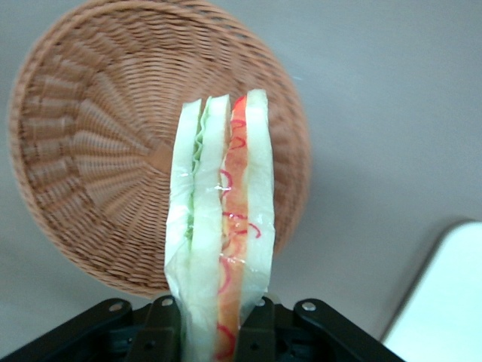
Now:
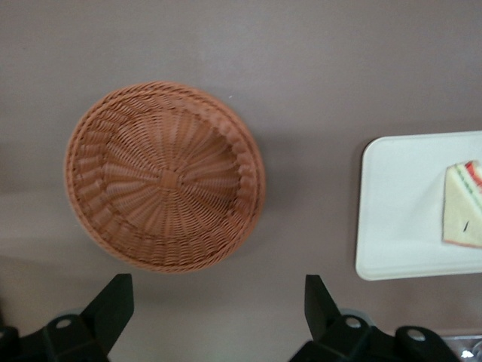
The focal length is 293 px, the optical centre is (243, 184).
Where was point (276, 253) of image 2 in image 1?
hidden
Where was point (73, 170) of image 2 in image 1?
[29, 85]
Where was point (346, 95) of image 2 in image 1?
[460, 143]
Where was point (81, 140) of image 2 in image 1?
[57, 47]
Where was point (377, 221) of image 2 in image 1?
[421, 331]
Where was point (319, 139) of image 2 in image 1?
[394, 188]
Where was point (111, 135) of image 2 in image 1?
[108, 62]
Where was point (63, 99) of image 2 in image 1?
out of view
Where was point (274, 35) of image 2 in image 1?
[399, 13]
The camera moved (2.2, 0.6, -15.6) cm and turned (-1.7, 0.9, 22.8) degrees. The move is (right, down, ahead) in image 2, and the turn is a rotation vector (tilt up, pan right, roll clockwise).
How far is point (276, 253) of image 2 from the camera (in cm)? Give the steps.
Same point in image 1: hidden, so can't triangulate
Estimated depth ~ 53.0 cm
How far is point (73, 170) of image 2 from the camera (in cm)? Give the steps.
Same point in image 1: (29, 85)
Lens distortion: small
Without the rotation = (29, 85) rotated by (1.7, -0.9, -22.8) degrees = (-3, 168)
Disparity in x = -3 - 73 = -76 px
Pixels from centre = -3 - 243 = -246 px
Depth = (focal length * move right - pixels from centre * move ahead) / disparity = (293 * 2.2 - (-246) * (-15.6)) / (-76) = (644.6 - 3837.6) / (-76) = -3193 / (-76) = 42.0 cm
